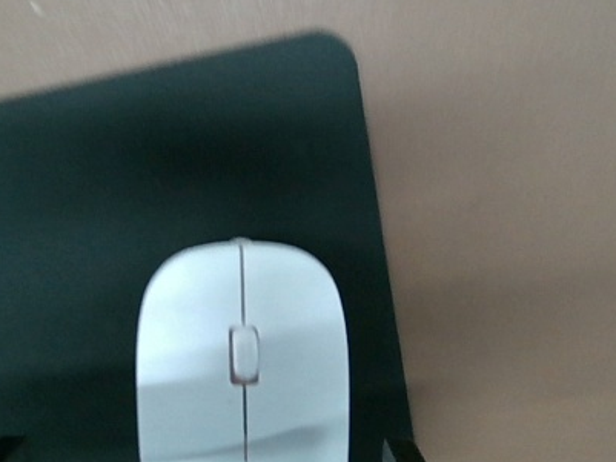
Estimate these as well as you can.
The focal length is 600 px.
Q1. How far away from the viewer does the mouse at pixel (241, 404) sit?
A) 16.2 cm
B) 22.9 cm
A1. A) 16.2 cm

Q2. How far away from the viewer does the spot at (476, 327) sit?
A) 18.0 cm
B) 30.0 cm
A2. A) 18.0 cm

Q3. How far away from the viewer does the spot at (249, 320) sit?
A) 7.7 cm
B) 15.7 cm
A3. B) 15.7 cm

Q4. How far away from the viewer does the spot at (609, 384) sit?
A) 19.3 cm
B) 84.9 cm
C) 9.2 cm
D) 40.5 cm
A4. A) 19.3 cm

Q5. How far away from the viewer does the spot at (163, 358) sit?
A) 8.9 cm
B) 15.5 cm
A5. B) 15.5 cm

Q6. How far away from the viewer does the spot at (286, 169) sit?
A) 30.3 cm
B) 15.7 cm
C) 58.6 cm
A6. B) 15.7 cm

